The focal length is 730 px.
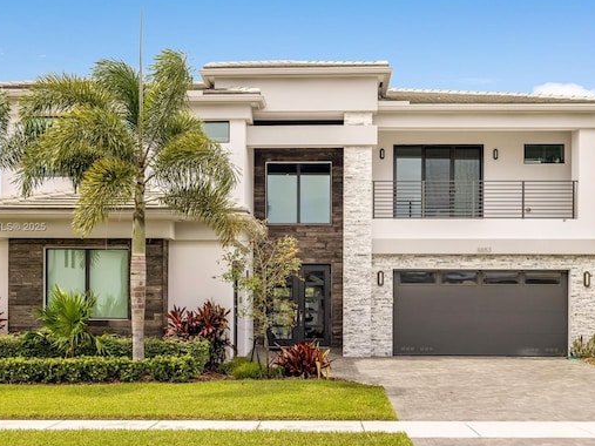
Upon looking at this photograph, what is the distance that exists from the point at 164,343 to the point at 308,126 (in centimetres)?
808

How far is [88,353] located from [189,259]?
3.56 metres

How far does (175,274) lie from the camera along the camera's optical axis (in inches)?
714

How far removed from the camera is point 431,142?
73.3 feet

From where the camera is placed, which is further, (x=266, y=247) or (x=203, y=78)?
(x=203, y=78)

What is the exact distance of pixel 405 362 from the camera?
19.4 metres

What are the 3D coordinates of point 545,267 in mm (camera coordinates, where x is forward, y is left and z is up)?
(20915, -6978, -1242)

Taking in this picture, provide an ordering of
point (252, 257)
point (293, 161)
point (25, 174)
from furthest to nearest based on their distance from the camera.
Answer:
point (293, 161), point (252, 257), point (25, 174)

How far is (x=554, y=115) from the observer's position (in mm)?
21205

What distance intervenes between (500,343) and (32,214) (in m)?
13.1

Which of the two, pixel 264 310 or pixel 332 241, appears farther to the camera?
pixel 332 241

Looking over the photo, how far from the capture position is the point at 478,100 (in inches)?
862

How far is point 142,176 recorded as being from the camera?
51.5ft

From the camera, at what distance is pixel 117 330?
17588mm

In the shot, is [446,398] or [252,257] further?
[252,257]

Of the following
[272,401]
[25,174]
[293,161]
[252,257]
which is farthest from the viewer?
[293,161]

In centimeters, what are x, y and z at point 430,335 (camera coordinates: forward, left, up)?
(2090, -376, -318)

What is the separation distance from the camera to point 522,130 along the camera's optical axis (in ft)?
71.6

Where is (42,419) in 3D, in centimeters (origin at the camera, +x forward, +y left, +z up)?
(1125, 397, -306)

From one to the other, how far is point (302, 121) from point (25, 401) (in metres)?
11.9

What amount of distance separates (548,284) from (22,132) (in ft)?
47.9

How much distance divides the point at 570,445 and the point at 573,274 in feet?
38.7

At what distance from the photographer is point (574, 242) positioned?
20727 millimetres
